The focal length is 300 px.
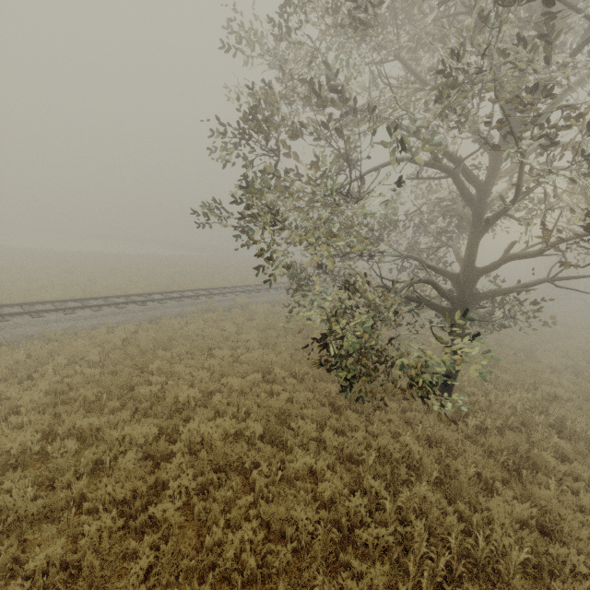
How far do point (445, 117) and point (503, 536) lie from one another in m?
7.89

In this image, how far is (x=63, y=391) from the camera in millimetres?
8391

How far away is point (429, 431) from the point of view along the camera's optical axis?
24.6 feet

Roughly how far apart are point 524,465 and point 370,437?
3.76 m

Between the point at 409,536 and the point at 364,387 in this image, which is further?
the point at 364,387

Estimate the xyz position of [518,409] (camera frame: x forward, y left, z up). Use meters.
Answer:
(9.53, -7.22, -3.71)

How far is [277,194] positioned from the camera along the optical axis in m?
6.89

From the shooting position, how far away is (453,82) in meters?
4.83

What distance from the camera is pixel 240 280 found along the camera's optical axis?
2767 centimetres

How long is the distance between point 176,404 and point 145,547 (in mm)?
3626

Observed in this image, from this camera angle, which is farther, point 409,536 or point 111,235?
point 111,235

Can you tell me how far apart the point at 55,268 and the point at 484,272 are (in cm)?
2951

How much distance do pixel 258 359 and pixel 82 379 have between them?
5382 mm

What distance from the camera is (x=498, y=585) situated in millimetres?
4203

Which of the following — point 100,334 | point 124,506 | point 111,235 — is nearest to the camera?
point 124,506

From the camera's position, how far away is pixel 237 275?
105 ft

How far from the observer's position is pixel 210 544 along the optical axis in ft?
15.1

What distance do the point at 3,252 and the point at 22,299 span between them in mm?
21483

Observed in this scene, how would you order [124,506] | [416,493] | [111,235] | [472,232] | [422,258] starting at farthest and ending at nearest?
1. [111,235]
2. [422,258]
3. [472,232]
4. [416,493]
5. [124,506]

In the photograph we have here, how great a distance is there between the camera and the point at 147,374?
9336 millimetres

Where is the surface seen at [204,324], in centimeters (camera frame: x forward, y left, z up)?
(1523, 469, -155)

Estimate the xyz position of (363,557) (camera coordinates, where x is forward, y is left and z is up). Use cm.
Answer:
(494, -115, -439)

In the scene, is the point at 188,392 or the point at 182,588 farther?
the point at 188,392
